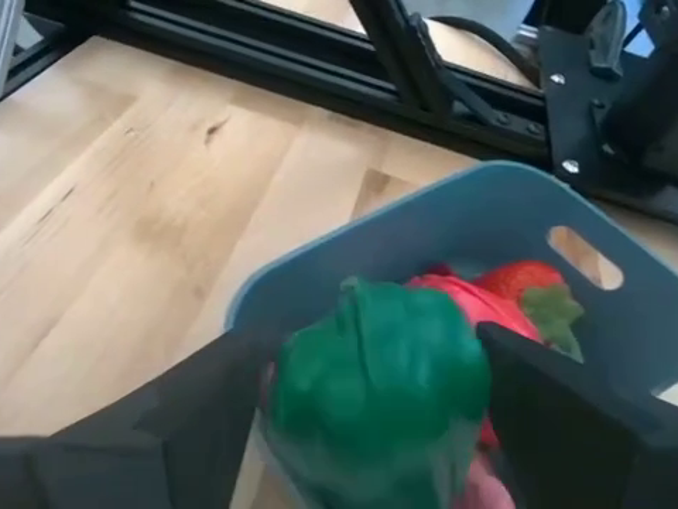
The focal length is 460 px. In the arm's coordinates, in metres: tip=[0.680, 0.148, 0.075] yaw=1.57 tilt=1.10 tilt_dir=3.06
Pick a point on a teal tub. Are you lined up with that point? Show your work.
Teal tub: at (617, 304)
Spot straight below the gripper: (376, 335)
Offset right in the image: about 0.111 m
Offset up in the image: about 0.049 m
Image right, in the arm's axes = (cos(yaw), sin(yaw)) = (cos(1.57), sin(1.57)) = (0.001, 1.000)
Image up, in the arm's axes = (-sin(yaw), cos(yaw)) = (-1.000, 0.001)
Move = offset right * image right + offset up * image up = 0.111 * (0.001, 1.000) + 0.049 * (-1.000, 0.001) = (-0.049, 0.111) m
New position = tip + move = (0.680, 0.148) + (-0.049, 0.111) = (0.631, 0.259) m
Length of the move = sqrt((-0.049)^2 + 0.111^2) = 0.121 m
Lined up (within 0.02 m)? 0.121 >= 0.02, so no
